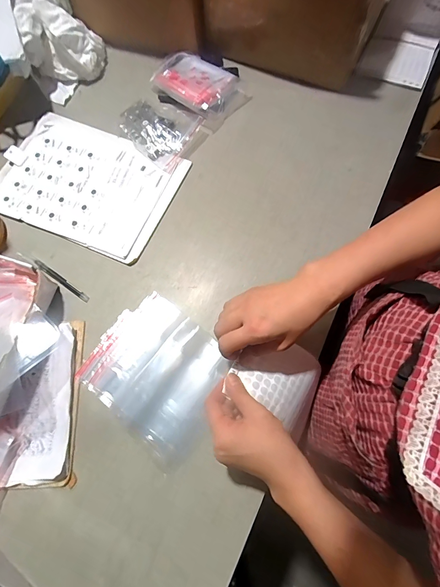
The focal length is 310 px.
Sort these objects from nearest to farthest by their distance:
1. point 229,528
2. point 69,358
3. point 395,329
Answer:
point 395,329 < point 229,528 < point 69,358

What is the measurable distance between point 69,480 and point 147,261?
12.86 inches

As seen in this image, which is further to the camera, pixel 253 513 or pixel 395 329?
pixel 253 513

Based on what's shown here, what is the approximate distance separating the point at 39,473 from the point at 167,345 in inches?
9.05

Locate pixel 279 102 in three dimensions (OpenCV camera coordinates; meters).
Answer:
(0.119, -0.378, 0.617)

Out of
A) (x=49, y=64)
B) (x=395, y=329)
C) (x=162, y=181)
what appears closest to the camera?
(x=395, y=329)

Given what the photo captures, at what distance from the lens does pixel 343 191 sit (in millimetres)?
563

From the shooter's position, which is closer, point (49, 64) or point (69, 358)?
point (69, 358)

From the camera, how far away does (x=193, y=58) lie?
0.64 m

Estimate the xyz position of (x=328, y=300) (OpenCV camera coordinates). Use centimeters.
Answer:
(12.2, 0.8, 35.1)

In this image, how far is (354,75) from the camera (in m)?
0.66

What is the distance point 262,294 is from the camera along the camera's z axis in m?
0.36

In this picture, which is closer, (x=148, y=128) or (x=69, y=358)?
(x=69, y=358)

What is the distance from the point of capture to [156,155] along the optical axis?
57.1 cm

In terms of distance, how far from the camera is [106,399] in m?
0.44

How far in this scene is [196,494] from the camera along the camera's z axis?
406 millimetres

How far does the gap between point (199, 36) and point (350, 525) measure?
2.911 feet

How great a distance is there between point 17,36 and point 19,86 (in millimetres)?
81

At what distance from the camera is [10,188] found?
568 millimetres

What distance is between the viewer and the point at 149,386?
44.0cm

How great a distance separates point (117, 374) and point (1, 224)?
13.22 inches

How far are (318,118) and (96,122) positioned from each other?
1.430 ft

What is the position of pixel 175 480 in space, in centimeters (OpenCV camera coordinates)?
(-5.9, 24.6, 41.0)
